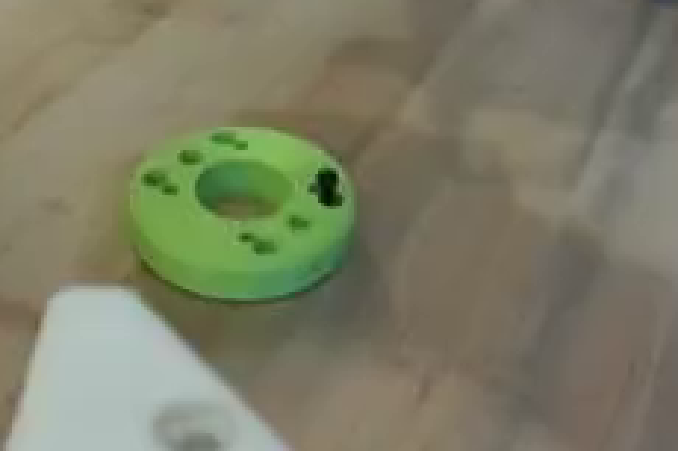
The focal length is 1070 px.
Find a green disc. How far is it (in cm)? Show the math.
Location: (240, 201)
Opposite edges: (131, 213), (355, 213)
Apparent span = 355 - 131 = 224 px
Actual span: about 8.5 cm
Distance = focal length * actual span / apparent span = 1070 * 8.5 / 224 = 40.6 cm
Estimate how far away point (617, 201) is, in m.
0.464
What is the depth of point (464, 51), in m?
0.552
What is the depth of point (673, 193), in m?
0.473
